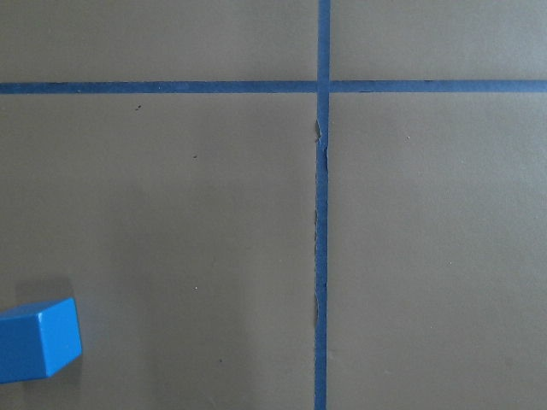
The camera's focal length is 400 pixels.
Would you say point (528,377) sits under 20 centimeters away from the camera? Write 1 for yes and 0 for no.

0

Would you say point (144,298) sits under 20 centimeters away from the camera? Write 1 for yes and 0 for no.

0

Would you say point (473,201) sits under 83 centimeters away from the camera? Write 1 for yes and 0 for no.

1

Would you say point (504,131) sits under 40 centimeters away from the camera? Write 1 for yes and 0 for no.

1

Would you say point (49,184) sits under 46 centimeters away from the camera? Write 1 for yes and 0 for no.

1

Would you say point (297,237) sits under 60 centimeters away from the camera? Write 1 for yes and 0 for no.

1

